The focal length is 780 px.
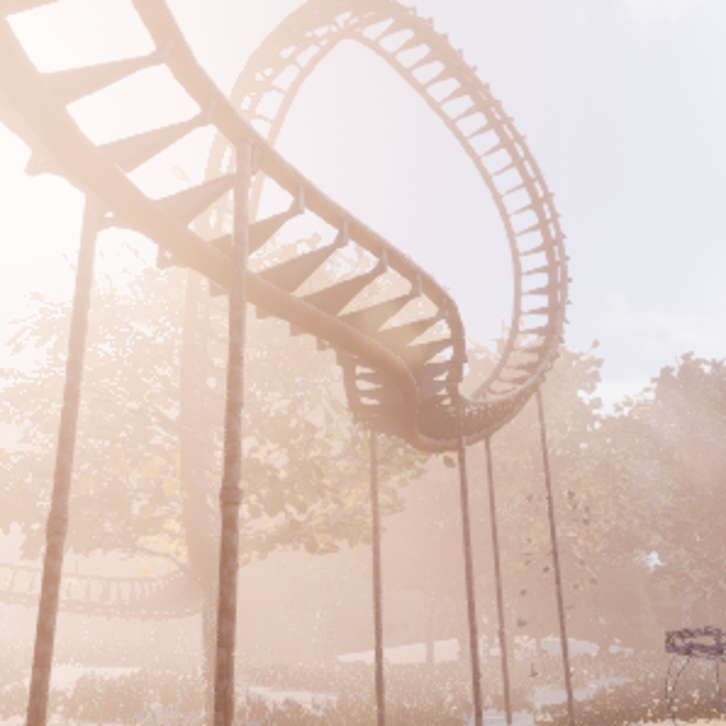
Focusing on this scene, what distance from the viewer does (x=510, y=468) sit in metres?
70.2

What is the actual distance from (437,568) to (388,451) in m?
42.6

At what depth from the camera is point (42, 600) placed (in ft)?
27.4

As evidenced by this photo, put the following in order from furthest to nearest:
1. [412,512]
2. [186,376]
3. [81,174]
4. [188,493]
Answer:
[412,512], [188,493], [186,376], [81,174]

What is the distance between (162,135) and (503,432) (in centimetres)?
6804

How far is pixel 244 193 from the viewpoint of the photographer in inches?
347

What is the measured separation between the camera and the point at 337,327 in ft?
37.2

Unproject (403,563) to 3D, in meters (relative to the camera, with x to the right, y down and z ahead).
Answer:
(4.08, 17.99, 69.85)

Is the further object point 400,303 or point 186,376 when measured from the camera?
point 186,376

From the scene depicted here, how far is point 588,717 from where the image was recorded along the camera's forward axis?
3265cm

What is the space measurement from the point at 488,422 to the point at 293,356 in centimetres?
1107

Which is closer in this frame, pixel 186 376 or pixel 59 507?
pixel 59 507

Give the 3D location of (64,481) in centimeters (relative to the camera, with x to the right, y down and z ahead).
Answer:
(-293, 123, 877)

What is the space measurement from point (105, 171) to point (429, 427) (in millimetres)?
10554

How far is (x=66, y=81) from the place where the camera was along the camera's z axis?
26.4 feet

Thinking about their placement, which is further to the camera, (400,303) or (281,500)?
(281,500)

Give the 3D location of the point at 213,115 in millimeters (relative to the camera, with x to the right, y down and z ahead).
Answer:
(-1434, -2530, 8532)

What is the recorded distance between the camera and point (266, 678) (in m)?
55.3

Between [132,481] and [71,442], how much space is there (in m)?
23.0

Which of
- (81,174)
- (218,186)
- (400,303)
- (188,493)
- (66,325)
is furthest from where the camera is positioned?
(66,325)

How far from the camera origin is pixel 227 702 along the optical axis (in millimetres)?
6997

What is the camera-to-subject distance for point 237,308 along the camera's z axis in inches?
327

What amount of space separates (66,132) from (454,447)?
46.3ft
